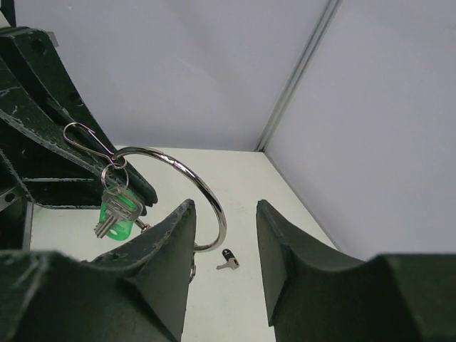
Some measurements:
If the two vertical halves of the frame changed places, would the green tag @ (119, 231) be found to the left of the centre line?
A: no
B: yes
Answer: A
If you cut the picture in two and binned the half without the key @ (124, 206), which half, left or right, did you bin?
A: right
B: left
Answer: A
